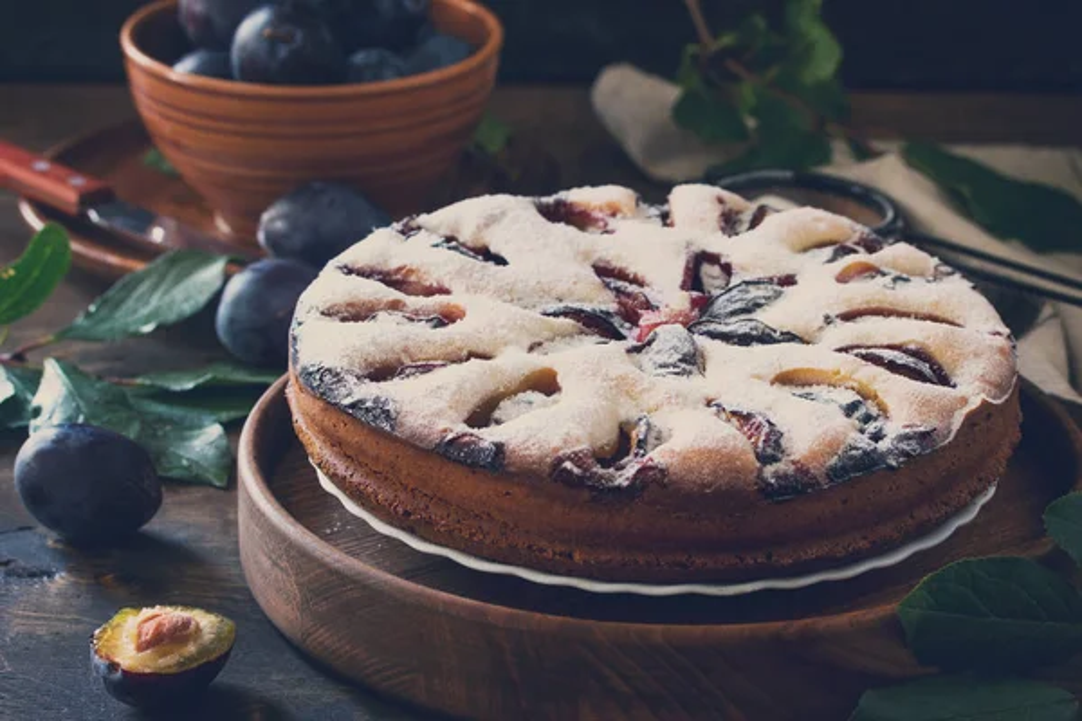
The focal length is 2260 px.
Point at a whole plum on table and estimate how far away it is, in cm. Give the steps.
Pixel: (87, 482)
Edge pixels: (15, 460), (161, 503)
Size in the image = √((161 − 15)² + (503 − 460)²) = 152 px
Physical size ≈ 4.8 cm
Depth = focal length × physical size / size in the image = 2260 × 4.8 / 152 = 71.4 cm
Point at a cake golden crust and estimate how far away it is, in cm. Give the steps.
Pixel: (651, 386)
Edge pixels: (294, 365), (1014, 402)
Size in the image = √((1014 − 294)² + (402 − 365)²) = 721 px
Physical size ≈ 21.5 cm
Depth = focal length × physical size / size in the image = 2260 × 21.5 / 721 = 67.4 cm
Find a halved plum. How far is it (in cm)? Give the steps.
Pixel: (161, 653)
Edge pixels: (92, 664), (235, 637)
Size in the image = √((235 − 92)² + (664 − 637)²) = 146 px
Physical size ≈ 4.2 cm
Depth = focal length × physical size / size in the image = 2260 × 4.2 / 146 = 65.0 cm
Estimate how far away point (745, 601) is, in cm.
65.6
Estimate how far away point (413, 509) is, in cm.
66.0
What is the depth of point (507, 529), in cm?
64.7
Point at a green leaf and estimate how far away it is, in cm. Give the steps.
Pixel: (137, 422)
Edge pixels: (42, 384), (231, 464)
Size in the image = √((231 − 42)² + (464 − 384)²) = 205 px
Physical size ≈ 7.1 cm
Depth = focal length × physical size / size in the image = 2260 × 7.1 / 205 = 78.3 cm
